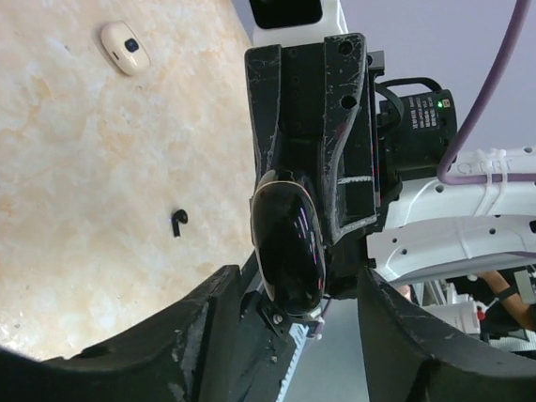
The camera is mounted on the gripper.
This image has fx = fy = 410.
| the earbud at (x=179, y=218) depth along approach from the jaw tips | 212 millimeters |
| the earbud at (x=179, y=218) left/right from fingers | left by 128 millimeters |
